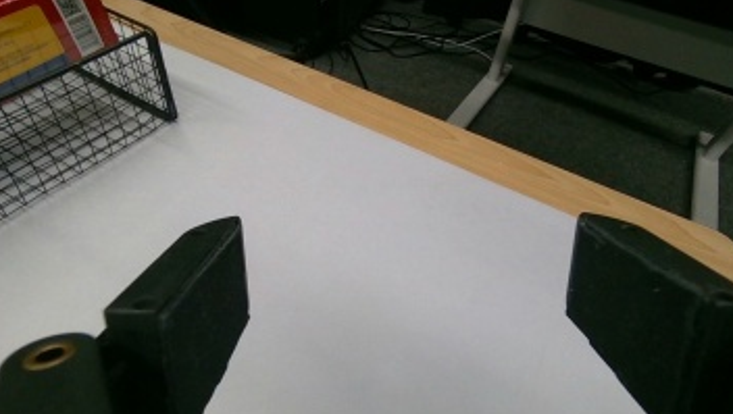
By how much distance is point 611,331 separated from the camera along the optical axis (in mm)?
84

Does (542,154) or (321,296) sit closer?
(321,296)

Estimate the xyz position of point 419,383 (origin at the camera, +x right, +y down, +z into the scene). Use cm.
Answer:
(2.9, 9.6, 24.4)

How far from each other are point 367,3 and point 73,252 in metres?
1.856

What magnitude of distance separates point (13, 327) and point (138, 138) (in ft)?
0.526

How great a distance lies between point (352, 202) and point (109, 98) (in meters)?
0.229

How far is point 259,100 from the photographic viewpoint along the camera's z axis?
0.396 meters

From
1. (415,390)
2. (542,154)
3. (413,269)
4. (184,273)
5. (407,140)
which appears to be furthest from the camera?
(542,154)

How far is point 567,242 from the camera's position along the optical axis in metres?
0.321

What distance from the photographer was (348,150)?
1.196 feet

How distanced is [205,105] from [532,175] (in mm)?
288

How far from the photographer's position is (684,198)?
1377mm

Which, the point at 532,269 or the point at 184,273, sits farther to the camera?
the point at 532,269

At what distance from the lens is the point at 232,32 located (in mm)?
1759

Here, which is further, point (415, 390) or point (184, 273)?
point (415, 390)

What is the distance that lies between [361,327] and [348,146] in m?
0.159

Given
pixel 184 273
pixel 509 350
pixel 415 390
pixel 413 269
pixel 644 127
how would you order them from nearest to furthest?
pixel 184 273 < pixel 415 390 < pixel 509 350 < pixel 413 269 < pixel 644 127

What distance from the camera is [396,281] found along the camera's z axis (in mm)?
286

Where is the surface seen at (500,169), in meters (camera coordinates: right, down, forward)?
(0.117, -0.033, 0.394)

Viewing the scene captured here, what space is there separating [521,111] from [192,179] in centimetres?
147.9

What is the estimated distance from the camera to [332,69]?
1683 mm

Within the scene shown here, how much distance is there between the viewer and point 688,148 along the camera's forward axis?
1.551 meters

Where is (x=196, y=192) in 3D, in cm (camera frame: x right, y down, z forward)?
(-11.9, -1.0, 32.0)
